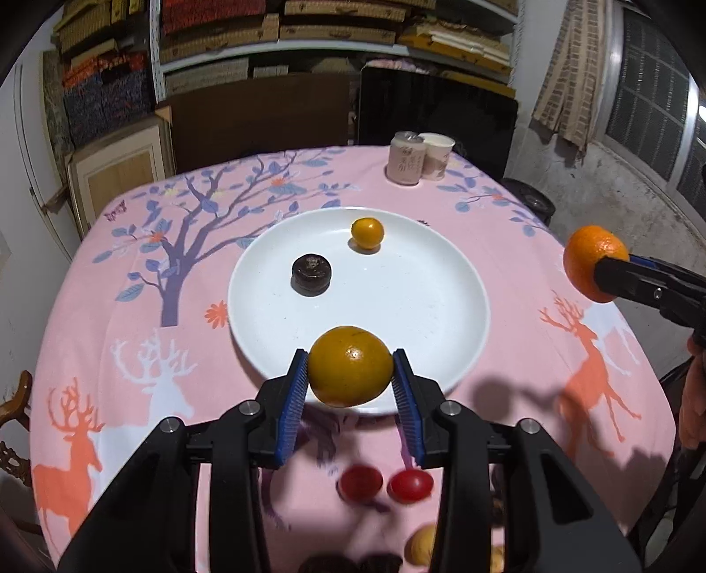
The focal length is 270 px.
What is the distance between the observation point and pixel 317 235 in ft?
1.08

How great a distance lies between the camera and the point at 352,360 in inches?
4.11

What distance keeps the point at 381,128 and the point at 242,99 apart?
0.65m

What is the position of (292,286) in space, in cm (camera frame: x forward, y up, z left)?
(28.1, 0.4, 6.0)

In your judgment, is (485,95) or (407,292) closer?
(407,292)

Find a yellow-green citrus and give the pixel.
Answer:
(349,366)

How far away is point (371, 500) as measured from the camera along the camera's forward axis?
160 mm

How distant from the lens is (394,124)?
3.604 ft

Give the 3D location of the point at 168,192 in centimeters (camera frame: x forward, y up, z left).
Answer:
(42.0, 19.2, 35.3)

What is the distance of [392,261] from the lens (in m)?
0.32

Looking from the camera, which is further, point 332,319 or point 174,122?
point 174,122

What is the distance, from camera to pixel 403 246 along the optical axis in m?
0.33

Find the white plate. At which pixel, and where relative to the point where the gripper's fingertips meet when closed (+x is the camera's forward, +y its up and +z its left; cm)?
(450,318), offset (13.5, 0.6, -10.5)

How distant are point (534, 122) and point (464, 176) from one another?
50.89 inches

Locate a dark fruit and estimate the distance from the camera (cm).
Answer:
[311,274], 26.4 cm

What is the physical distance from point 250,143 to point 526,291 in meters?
1.22

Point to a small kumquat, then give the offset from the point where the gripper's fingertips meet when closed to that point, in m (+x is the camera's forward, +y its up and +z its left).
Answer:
[368,233], offset (0.177, 0.100, -0.022)

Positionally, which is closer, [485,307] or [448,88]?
[485,307]

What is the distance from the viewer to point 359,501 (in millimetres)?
148

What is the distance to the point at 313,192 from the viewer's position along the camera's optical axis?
424mm

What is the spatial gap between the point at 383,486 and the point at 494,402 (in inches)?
5.07
